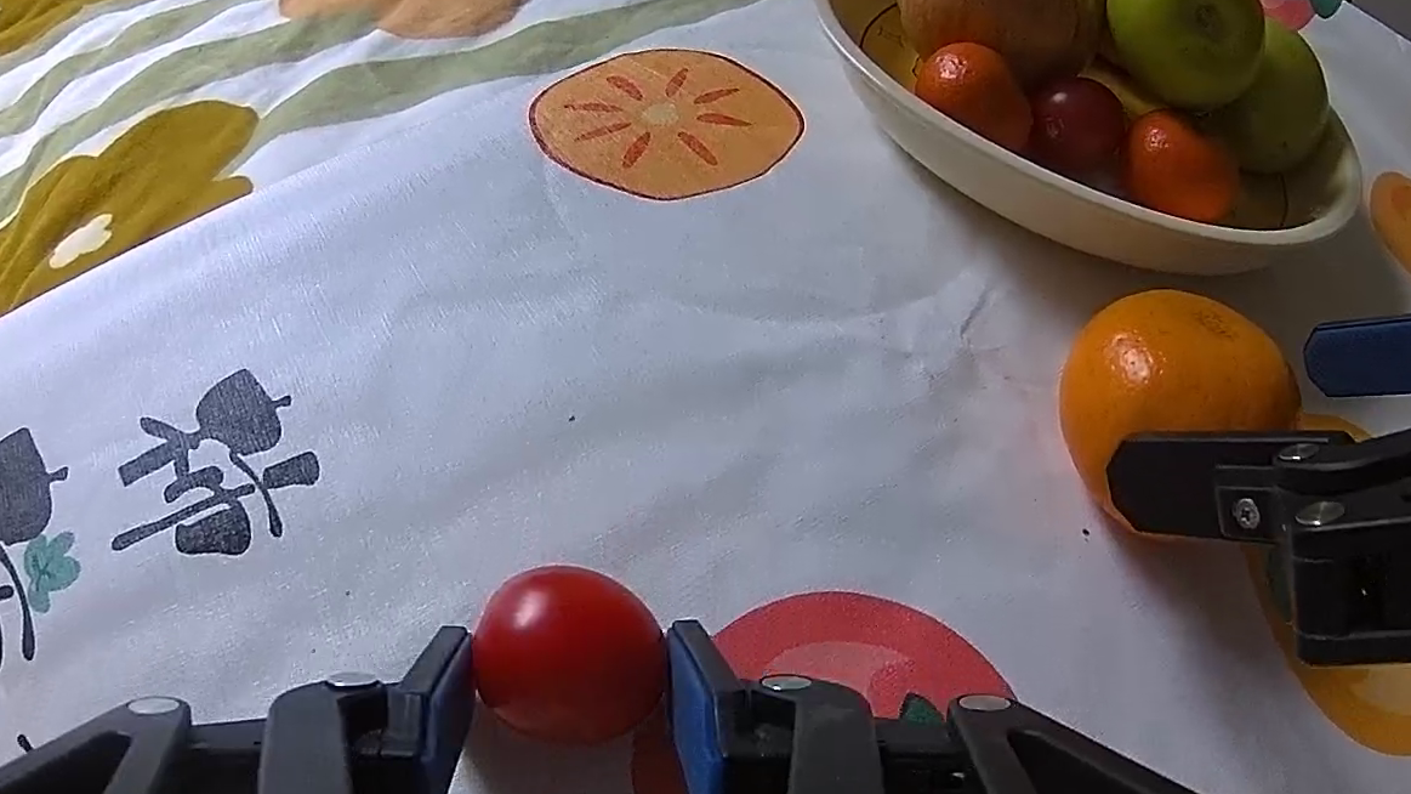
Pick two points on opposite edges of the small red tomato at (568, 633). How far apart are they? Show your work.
True size: about 2.9 cm
Opposite edges: (568, 566), (568, 743)
Size in pixels = 743 - 566 = 177 px
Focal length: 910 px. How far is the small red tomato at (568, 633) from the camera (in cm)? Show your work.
Depth = focal length * true size / size in pixels = 910 * 2.9 / 177 = 14.9 cm
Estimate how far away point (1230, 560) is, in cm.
16.6
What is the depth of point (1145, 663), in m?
0.15
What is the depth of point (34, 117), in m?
0.66
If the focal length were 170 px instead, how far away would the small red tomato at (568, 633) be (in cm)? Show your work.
Depth = focal length * true size / size in pixels = 170 * 2.9 / 177 = 2.8 cm
